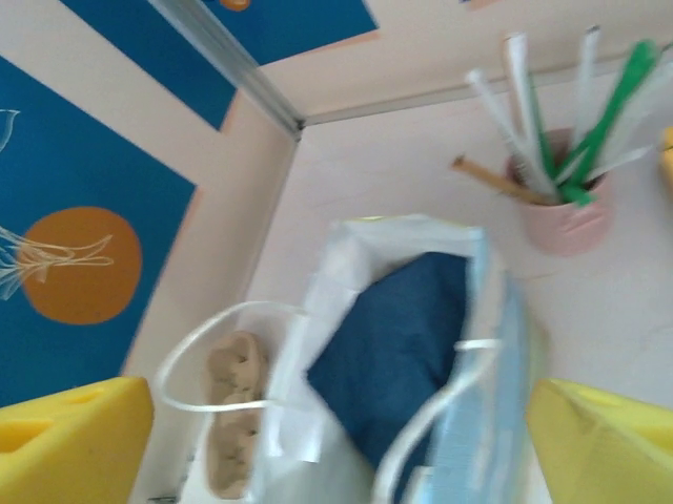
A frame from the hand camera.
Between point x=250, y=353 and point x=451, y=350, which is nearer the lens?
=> point x=451, y=350
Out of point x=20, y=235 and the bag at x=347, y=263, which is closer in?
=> bag at x=347, y=263
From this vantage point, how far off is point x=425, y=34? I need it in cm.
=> 59.6
